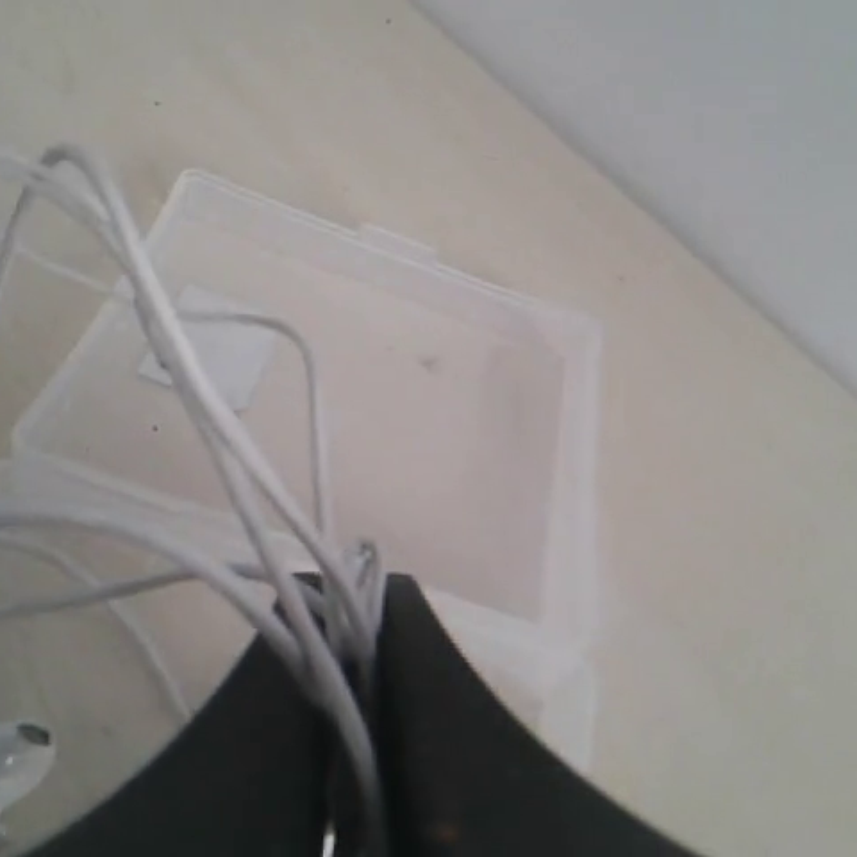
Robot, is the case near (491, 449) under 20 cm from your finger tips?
yes
